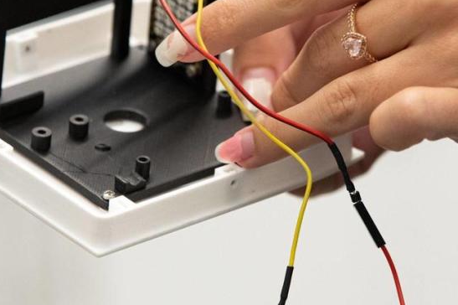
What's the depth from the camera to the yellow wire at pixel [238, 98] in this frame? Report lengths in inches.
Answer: Somewhere near 24.4 inches.
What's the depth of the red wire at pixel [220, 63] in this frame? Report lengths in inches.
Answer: Somewhere near 23.2 inches.
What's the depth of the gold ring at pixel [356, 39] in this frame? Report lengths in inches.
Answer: Somewhere near 23.0 inches.
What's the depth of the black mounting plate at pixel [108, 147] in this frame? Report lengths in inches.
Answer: Somewhere near 24.8 inches.
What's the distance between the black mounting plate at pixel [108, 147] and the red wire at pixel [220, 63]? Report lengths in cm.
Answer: Approximately 6.4 centimeters.
